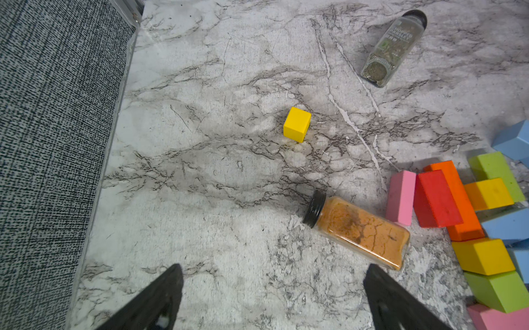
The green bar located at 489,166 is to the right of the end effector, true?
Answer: Yes.
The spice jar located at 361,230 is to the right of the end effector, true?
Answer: Yes.
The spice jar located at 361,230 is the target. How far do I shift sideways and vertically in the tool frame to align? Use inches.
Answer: Right 4 in / down 2 in.
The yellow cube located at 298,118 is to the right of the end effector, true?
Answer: Yes.
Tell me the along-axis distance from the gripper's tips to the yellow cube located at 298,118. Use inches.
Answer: Roughly 7 in.
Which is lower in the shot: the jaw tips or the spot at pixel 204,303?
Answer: The spot at pixel 204,303.
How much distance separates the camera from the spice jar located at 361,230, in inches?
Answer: Roughly 8 in.
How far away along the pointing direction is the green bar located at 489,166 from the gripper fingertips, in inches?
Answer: Roughly 5 in.
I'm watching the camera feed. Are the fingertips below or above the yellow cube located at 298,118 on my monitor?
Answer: Below.
